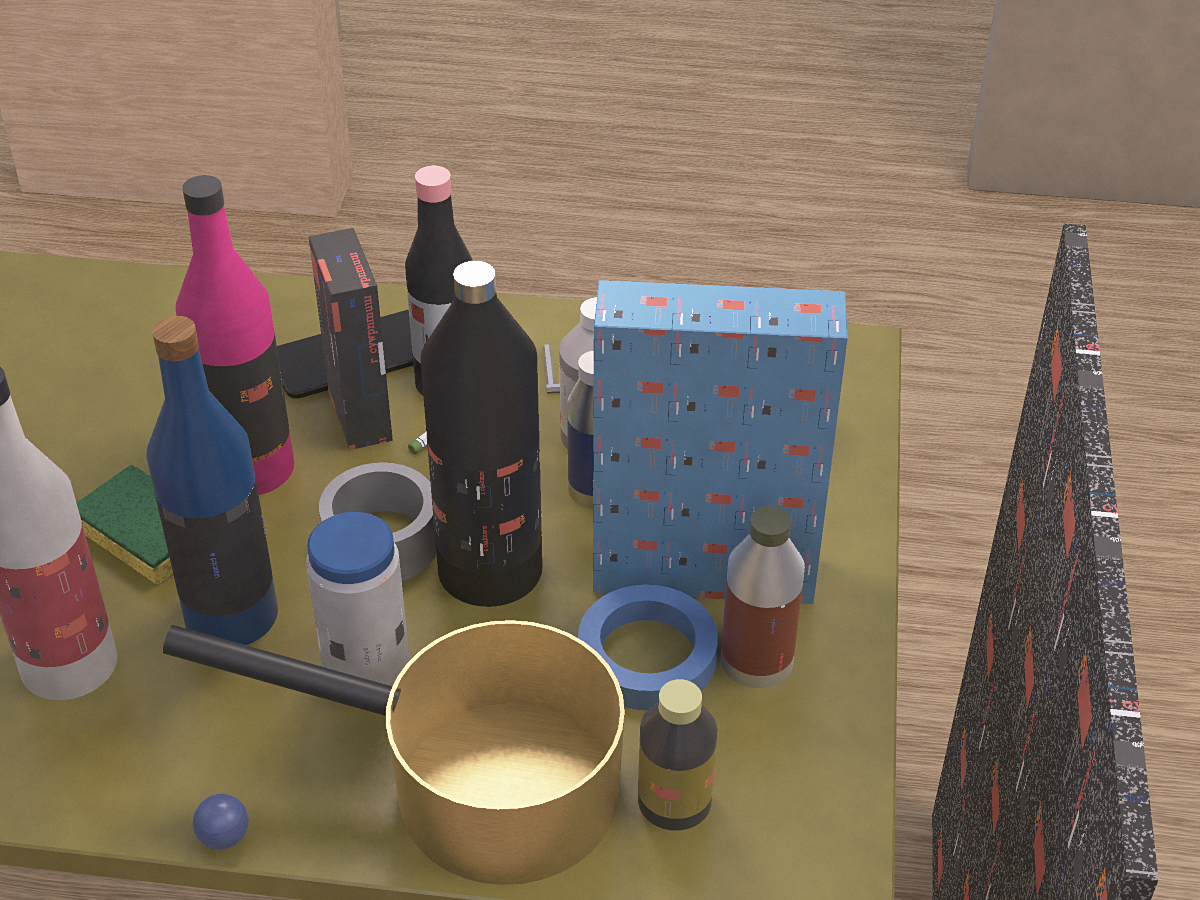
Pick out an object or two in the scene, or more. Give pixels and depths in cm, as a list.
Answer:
- box (351, 337): 153.5 cm

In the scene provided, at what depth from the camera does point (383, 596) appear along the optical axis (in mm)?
1333

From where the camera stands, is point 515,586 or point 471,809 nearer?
point 471,809

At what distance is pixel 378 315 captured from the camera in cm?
152.9

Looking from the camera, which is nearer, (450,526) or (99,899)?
(450,526)

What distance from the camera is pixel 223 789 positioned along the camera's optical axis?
1350 mm

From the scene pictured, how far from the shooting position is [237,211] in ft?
10.584

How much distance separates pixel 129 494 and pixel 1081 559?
0.790 m

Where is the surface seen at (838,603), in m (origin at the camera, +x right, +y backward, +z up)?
(0.197, -1.489, -0.127)

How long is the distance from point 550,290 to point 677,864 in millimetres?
1856

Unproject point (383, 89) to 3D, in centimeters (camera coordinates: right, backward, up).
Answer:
(-42.3, -352.3, 70.4)

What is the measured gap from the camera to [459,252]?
1573mm

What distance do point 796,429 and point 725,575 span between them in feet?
0.560

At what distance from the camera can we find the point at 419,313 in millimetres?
1603

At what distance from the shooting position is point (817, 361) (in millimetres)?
1309

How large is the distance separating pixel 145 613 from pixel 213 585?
0.365 feet

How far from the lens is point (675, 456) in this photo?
4.539ft

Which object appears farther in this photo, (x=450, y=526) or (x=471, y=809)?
(x=450, y=526)
